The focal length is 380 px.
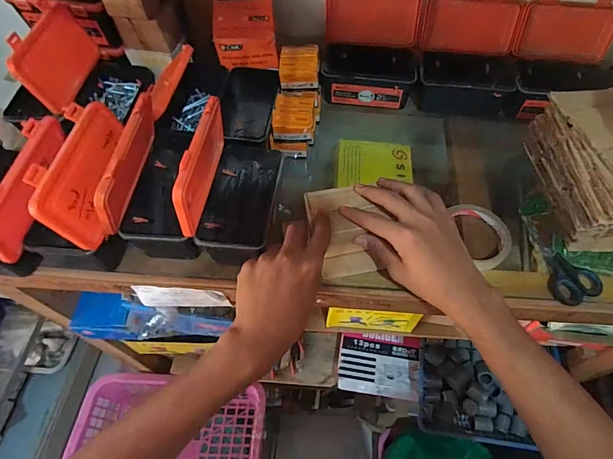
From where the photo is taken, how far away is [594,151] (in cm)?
40.2

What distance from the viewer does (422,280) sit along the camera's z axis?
374mm

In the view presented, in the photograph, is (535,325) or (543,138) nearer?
(543,138)

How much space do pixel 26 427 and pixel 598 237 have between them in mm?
1691

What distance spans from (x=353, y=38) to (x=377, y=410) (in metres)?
1.177

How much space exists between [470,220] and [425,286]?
0.561 ft

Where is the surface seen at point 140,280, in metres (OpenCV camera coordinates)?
(-0.194, 0.059, 0.474)

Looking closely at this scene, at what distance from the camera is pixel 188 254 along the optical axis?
473mm

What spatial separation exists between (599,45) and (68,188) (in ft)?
2.428

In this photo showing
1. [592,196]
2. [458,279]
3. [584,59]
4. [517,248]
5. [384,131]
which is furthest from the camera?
[384,131]

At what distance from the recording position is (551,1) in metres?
0.529

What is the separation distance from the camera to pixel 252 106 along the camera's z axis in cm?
62.0

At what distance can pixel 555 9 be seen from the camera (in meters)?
0.534

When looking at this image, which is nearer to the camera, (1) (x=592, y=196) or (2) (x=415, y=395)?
(1) (x=592, y=196)

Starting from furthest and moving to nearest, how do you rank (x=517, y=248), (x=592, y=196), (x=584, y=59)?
1. (x=517, y=248)
2. (x=584, y=59)
3. (x=592, y=196)

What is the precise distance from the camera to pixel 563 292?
429 mm

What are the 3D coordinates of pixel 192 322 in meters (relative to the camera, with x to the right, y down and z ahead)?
(-0.167, 0.138, 0.596)

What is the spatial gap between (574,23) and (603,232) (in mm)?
341

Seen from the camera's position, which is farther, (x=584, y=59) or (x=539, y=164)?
(x=584, y=59)

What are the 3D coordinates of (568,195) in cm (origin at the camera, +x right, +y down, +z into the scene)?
(32.2, -4.2, 44.2)

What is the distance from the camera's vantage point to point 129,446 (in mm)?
340

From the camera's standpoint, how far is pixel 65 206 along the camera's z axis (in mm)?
379

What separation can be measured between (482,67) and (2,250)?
66.2cm
